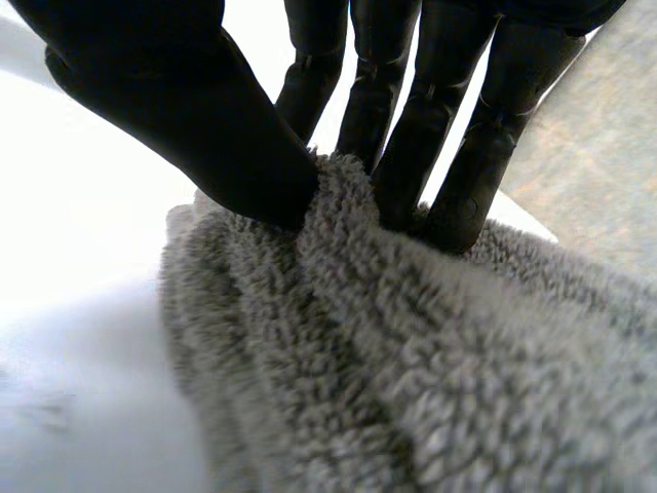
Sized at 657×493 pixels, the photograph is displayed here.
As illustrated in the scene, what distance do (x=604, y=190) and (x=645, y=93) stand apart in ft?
0.515

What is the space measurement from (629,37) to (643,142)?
7.61 inches

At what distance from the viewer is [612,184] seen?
630mm

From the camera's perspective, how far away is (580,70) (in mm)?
718

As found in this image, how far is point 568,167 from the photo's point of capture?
69.4 cm

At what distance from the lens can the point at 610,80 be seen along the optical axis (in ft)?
2.195

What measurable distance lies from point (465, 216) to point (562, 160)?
0.715m

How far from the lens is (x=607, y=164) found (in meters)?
0.643

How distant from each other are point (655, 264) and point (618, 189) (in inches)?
5.08

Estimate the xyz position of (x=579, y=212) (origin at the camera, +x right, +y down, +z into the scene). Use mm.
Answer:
(420, -51, 662)

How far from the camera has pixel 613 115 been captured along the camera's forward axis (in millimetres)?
652

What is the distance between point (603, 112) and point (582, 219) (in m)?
0.185

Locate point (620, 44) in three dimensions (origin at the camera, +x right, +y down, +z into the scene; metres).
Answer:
(0.494, -0.332, 0.670)

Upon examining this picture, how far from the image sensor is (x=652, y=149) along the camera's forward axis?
595 mm

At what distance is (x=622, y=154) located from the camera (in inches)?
24.68

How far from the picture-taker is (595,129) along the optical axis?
671 millimetres

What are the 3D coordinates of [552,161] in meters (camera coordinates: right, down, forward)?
(0.410, -0.146, 0.722)
